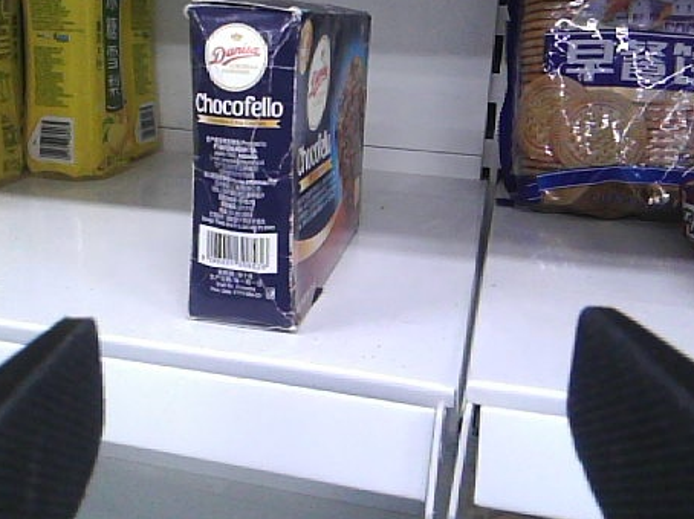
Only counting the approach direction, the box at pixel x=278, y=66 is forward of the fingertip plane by 15.8 centimetres.
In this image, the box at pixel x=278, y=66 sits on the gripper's left.
